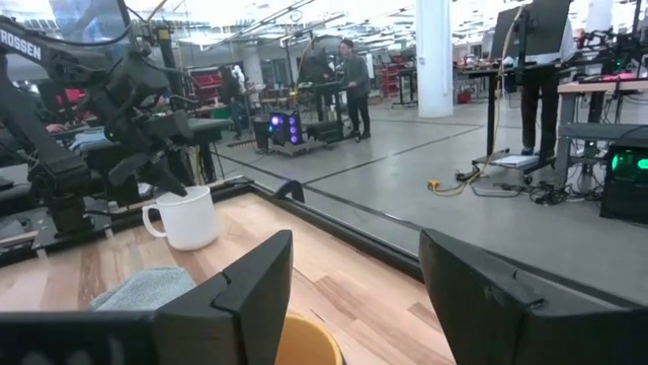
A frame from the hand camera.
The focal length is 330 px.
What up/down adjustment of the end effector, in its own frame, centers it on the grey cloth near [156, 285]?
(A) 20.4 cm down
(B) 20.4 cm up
(A) 20.4 cm down
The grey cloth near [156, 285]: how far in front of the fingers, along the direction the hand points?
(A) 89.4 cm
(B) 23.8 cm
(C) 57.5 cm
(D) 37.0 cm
(B) 23.8 cm
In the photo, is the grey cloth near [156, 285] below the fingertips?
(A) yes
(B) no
(A) yes
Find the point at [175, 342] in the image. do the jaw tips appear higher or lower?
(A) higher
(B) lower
(A) higher
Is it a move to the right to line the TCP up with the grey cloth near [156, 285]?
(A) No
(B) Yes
(A) No
